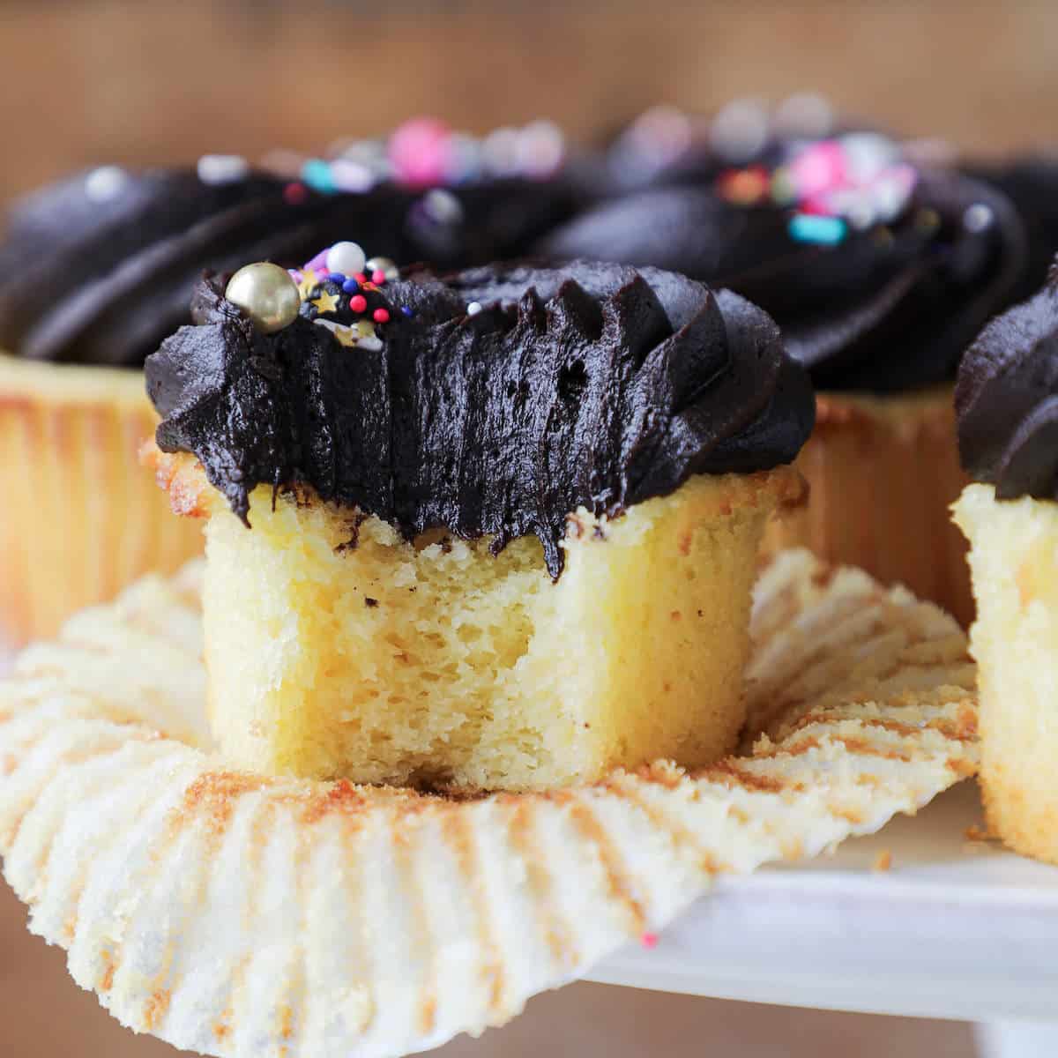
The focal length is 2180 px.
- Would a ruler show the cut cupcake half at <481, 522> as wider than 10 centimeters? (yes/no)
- no
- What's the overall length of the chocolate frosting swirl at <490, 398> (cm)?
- roughly 6.5 centimeters
